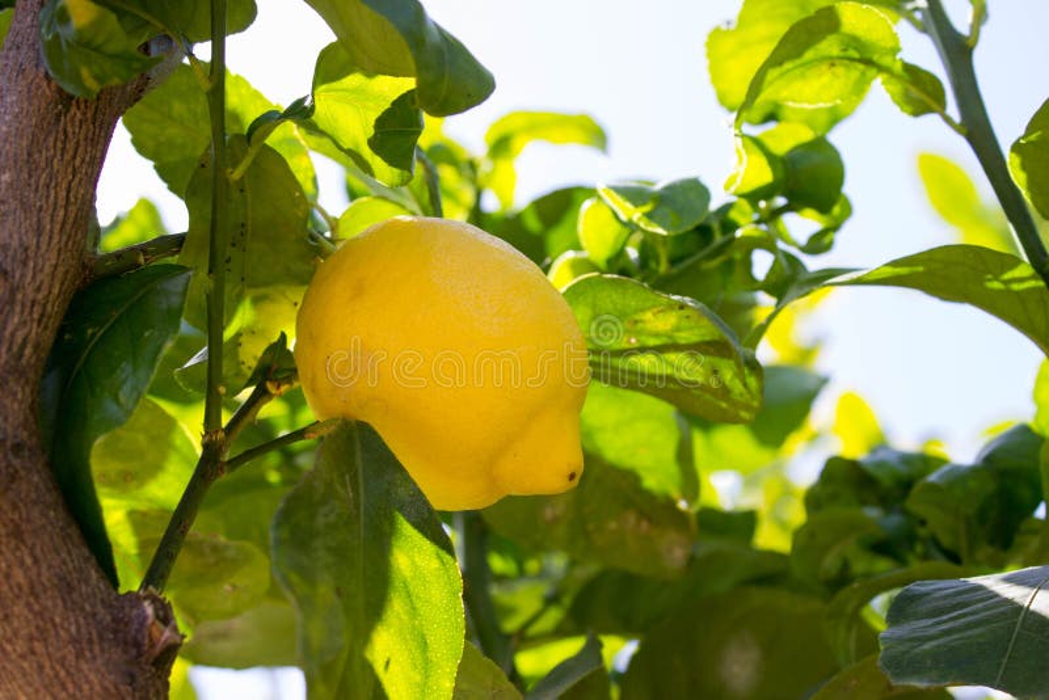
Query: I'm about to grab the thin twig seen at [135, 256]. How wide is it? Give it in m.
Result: 0.006 meters
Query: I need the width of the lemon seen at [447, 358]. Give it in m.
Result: 0.061 meters
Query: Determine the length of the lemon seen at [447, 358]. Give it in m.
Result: 0.089 meters
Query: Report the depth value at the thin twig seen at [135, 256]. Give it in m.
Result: 0.506 meters
